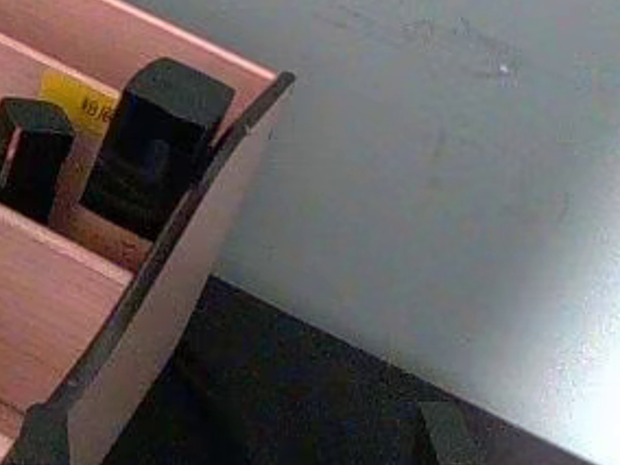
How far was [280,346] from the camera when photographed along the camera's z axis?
16.21 inches

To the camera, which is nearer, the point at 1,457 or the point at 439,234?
the point at 1,457

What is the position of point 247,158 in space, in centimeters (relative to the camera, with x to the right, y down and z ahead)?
(-2.2, -2.5, 29.1)

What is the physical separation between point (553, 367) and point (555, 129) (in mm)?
126

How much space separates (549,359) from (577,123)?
0.406ft

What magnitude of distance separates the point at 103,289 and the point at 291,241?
0.727 ft

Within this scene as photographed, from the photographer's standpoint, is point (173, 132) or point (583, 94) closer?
point (173, 132)

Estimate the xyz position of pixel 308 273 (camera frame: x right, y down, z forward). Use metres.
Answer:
(-0.002, 0.021, 0.453)

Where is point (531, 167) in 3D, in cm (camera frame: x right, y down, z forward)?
(10.0, -3.1, 40.7)

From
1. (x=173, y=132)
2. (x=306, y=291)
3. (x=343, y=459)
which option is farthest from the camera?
(x=306, y=291)

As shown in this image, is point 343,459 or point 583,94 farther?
point 583,94

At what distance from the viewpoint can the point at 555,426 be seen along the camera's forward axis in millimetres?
467

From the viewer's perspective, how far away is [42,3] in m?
0.318

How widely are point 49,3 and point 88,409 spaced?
0.172 meters

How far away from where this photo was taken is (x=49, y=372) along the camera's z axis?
24.5 cm

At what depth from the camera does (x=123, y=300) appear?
0.216 meters

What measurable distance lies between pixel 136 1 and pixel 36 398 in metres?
0.222

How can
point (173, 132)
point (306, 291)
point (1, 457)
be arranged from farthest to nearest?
point (306, 291) > point (173, 132) > point (1, 457)

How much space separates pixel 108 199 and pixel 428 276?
23.2 centimetres

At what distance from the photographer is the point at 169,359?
36.9 cm

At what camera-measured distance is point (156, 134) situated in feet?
0.758

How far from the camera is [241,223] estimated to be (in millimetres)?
446

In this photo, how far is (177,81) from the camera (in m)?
0.244
